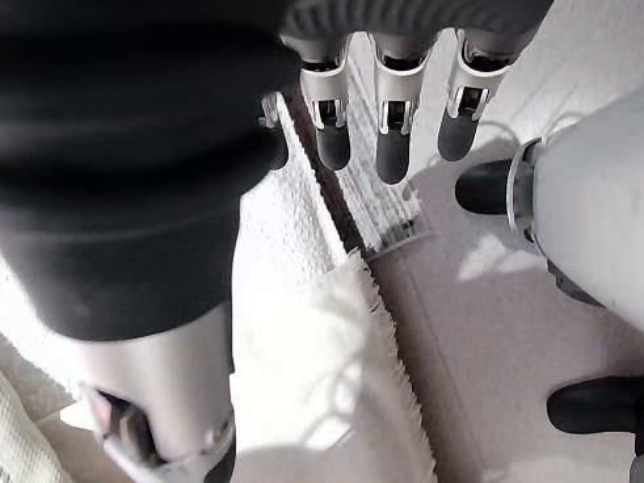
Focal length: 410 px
The spot at pixel (543, 78) or the spot at pixel (257, 89), farther from camera?

The spot at pixel (543, 78)

does the spot at pixel (217, 478) sit further than 200 mm away from the lens
True or false?

False

Find the difference in distance from the camera, the spot at pixel (60, 386) versus the spot at pixel (74, 332).

270 mm

Depth reading at the spot at pixel (306, 288)?

457 mm

How far away from the viewer does the spot at pixel (493, 414) sit?

570 mm

